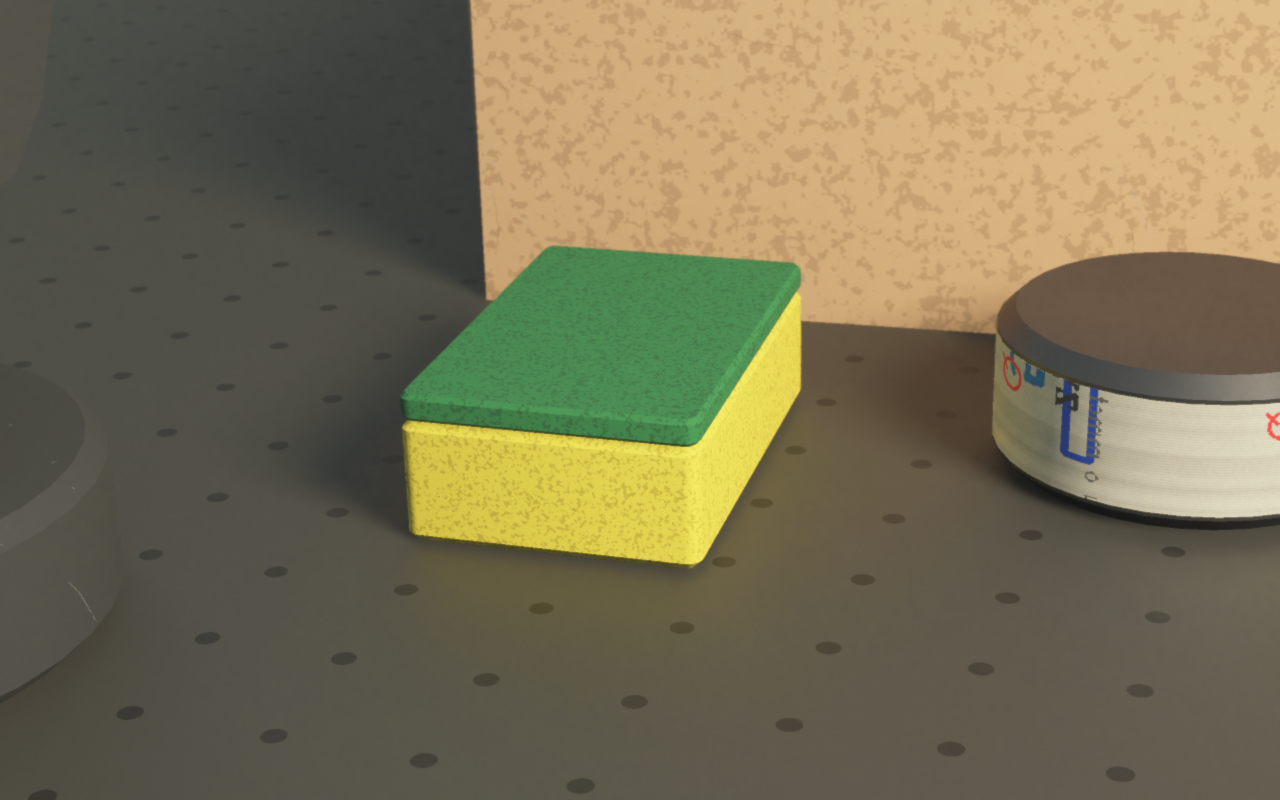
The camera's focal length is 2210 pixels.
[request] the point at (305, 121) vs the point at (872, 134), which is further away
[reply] the point at (305, 121)
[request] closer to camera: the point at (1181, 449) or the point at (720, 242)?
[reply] the point at (1181, 449)
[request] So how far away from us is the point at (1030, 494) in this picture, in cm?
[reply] roughly 48.0 cm
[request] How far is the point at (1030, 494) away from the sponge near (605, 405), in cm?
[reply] roughly 10.0 cm
